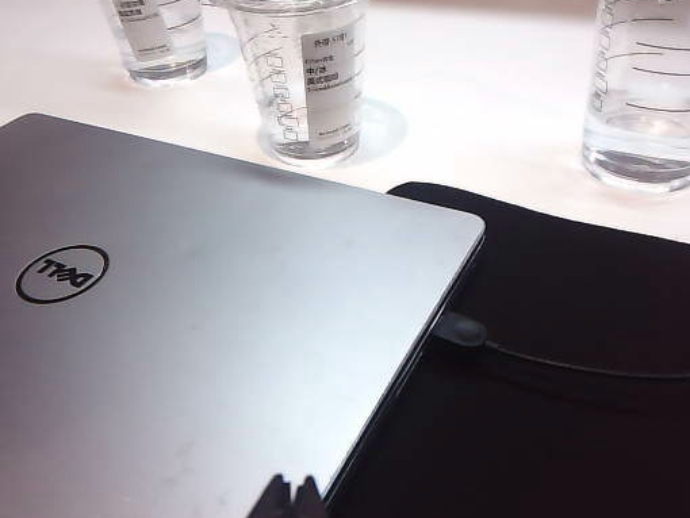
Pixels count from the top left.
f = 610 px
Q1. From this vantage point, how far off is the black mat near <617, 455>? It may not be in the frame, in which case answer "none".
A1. 21.0 cm

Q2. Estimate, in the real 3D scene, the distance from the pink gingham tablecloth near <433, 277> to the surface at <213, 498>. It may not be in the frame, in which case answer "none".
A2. none

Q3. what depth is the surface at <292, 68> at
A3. 33.1 cm

